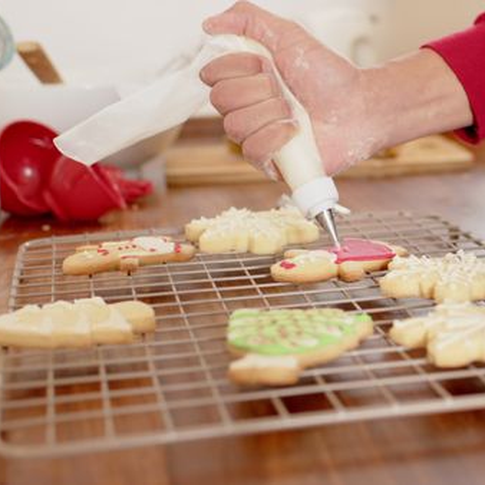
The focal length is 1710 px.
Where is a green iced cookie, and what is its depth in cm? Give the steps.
Location: (290, 330)
Edge pixels: (227, 336), (370, 320)
Size in the image = √((370 − 227)² + (336 − 320)²) = 144 px
True size ≈ 7.4 cm
Depth = focal length × true size / size in the image = 1710 × 7.4 / 144 = 87.9 cm
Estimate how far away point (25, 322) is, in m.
0.899
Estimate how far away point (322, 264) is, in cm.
101.7
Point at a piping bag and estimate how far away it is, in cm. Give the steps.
Location: (184, 104)
Edge pixels: (98, 112), (333, 181)
Size in the image = √((333 − 98)² + (181 − 112)²) = 245 px
True size ≈ 15.1 cm
Depth = focal length × true size / size in the image = 1710 × 15.1 / 245 = 105.4 cm
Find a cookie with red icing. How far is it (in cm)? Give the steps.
Location: (336, 261)
Edge pixels: (271, 271), (406, 251)
Size in the image = √((406 − 271)² + (271 − 251)²) = 136 px
True size ≈ 8.2 cm
Depth = focal length × true size / size in the image = 1710 × 8.2 / 136 = 103.1 cm
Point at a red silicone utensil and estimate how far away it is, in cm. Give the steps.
Location: (25, 167)
Edge pixels: (22, 214), (29, 121)
Size in the image = √((29 − 22)² + (214 − 121)²) = 93 px
True size ≈ 7.1 cm
Depth = focal length × true size / size in the image = 1710 × 7.1 / 93 = 130.5 cm
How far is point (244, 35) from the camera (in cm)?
105.7
